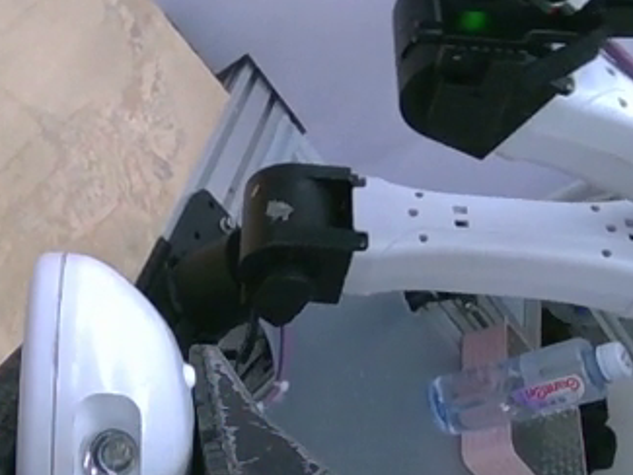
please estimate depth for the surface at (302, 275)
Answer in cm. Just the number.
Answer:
51.5
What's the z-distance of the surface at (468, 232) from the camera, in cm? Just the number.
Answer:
53.1
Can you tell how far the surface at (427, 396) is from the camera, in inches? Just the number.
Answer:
34.0
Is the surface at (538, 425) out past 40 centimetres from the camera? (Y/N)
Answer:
Y.
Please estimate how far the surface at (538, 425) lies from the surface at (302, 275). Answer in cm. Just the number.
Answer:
51.5
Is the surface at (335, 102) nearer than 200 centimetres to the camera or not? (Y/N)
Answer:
Y.
